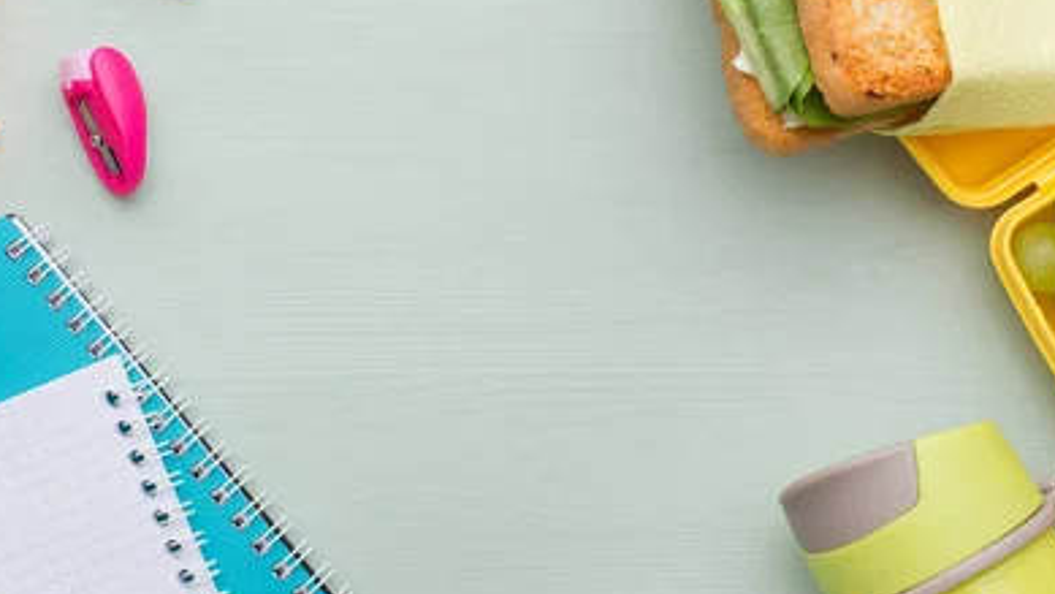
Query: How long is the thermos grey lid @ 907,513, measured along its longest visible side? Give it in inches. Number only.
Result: 2.4
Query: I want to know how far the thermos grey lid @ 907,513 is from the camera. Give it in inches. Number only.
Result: 23.4
